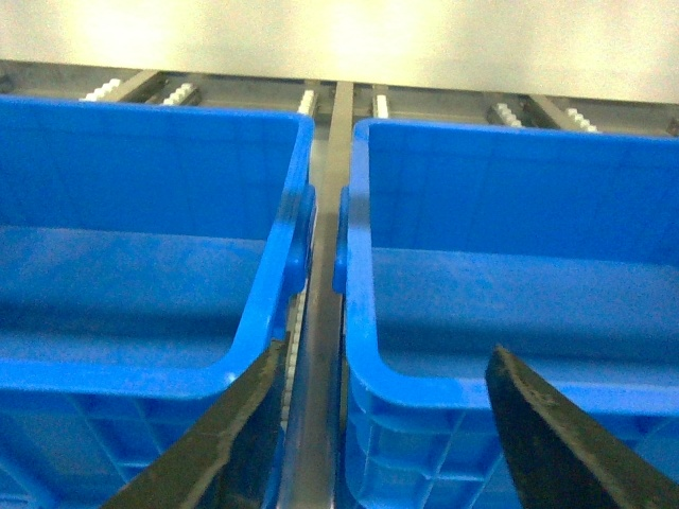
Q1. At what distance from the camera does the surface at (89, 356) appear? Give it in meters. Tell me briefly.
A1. The surface at (89, 356) sits about 0.387 meters away.

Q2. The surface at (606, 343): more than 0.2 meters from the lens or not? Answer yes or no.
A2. yes

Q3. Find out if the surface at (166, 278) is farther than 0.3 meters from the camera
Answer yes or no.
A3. yes

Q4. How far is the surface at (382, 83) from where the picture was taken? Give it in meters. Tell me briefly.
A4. I'd estimate 1.015 meters.

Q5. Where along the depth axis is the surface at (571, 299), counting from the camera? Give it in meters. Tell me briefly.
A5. It's about 0.474 meters away.

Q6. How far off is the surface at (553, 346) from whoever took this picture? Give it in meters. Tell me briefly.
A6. 0.428 meters from the camera.

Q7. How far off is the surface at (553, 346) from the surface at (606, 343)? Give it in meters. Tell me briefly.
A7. About 0.058 meters, straight-line.

